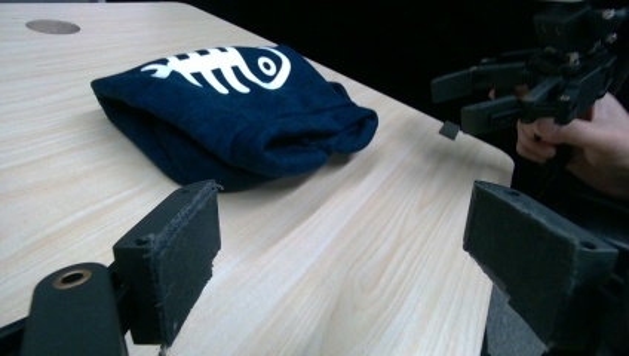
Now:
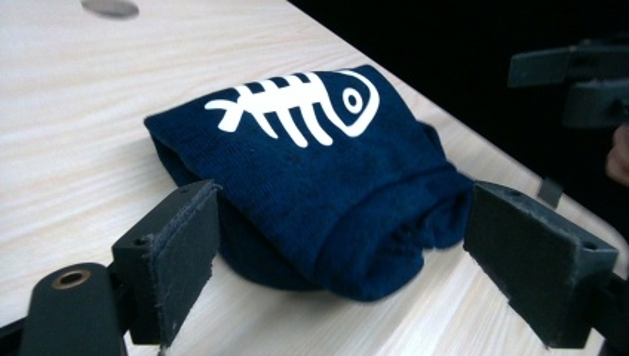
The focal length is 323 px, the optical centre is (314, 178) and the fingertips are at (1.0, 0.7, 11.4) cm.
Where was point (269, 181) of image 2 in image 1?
[192, 102]
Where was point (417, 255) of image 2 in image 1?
[321, 153]
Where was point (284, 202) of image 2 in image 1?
[204, 113]
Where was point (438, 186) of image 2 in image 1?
[341, 116]
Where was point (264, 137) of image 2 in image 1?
[190, 84]
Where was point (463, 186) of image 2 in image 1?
[361, 114]
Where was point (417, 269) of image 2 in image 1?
[321, 160]
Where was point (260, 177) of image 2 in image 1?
[185, 99]
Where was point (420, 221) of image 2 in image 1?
[326, 137]
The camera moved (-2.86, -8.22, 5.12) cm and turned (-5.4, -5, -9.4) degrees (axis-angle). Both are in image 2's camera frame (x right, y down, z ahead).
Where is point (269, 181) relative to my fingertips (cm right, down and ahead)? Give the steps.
In image 1: (192, 102)
Lens distortion: small
Without the rotation = (192, 102) rotated by (5.4, 5, 9.4) degrees = (236, 55)
Disparity in y = 55 - 181 = -126 px
Pixels from centre = 55 - 178 = -123 px
Depth = (focal length * move down - pixels from centre * move ahead) / disparity = (323 * (-8.22) - (-123) * 5.12) / (-126) = (-2655.06 - (-629.76)) / (-126) = -2025.3 / (-126) = 16.1 cm
Right of the camera = (x - centre x) * depth / focal length = (269 - 314) * 16.1 / 323 = -2.2 cm
Down from the camera = (y - centre y) * depth / focal length = (181 - 178) * 16.1 / 323 = 0.1 cm
Offset = (right, down, depth) - fingertips = (-2.2, 0.1, 16.1) - (1.0, 0.7, 11.4) = (-3.2, -0.6, 4.7) cm
Between the fingers? no
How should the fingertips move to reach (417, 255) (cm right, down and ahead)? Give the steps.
In image 1: (321, 153)
Lens distortion: small
Without the rotation = (321, 153) rotated by (5.4, 5, 9.4) degrees = (356, 126)
Disparity in y = 126 - 255 = -129 px
Pixels from centre = 126 - 178 = -52 px
Depth = (focal length * move down - pixels from centre * move ahead) / disparity = (323 * (-8.22) - (-52) * 5.12) / (-129) = (-2655.06 - (-266.24)) / (-129) = -2388.82 / (-129) = 18.5 cm
Right of the camera = (x - centre x) * depth / focal length = (417 - 314) * 18.5 / 323 = 5.9 cm
Down from the camera = (y - centre y) * depth / focal length = (255 - 178) * 18.5 / 323 = 4.4 cm
Offset = (right, down, depth) - fingertips = (5.9, 4.4, 18.5) - (1.0, 0.7, 11.4) = (4.9, 3.7, 7.1) cm
Between the fingers? no
